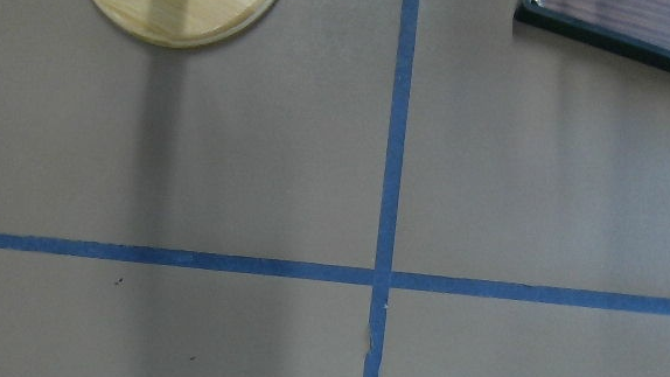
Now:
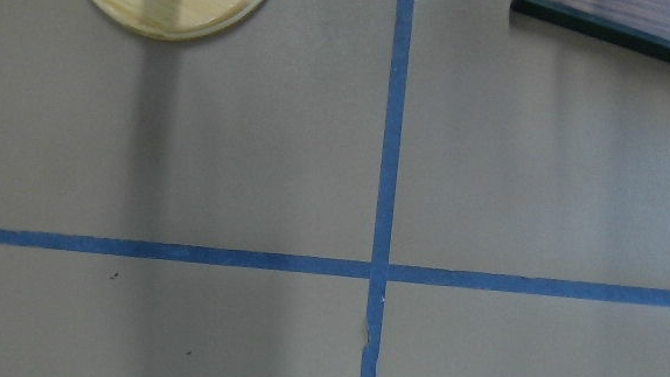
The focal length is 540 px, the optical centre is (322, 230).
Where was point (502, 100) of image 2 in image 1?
[505, 109]
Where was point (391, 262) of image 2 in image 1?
[394, 269]
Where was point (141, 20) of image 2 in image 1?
[148, 27]
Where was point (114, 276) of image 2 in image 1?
[119, 281]
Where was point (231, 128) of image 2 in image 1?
[236, 136]
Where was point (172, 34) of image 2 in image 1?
[177, 41]
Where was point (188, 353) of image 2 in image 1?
[191, 358]
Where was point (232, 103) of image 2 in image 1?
[237, 110]
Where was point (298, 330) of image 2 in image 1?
[301, 337]
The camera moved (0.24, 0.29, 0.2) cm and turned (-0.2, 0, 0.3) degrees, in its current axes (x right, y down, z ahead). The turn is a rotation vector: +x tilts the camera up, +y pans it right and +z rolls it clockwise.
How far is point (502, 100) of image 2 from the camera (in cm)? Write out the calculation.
Match in image 1: (505, 109)
Lens distortion: small
Corrected for the turn = (505, 109) rotated by (0.2, 0, -0.3) degrees = (505, 106)
Shift in y = 106 − 100 = 6 px, too small to triangulate
Estimated depth ≈ 32.1 cm
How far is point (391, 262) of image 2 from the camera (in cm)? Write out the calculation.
Match in image 1: (394, 269)
Lens distortion: small
Corrected for the turn = (394, 269) rotated by (0.2, 0, -0.3) degrees = (394, 267)
Shift in y = 267 − 262 = 5 px, too small to triangulate
Estimated depth ≈ 32.3 cm
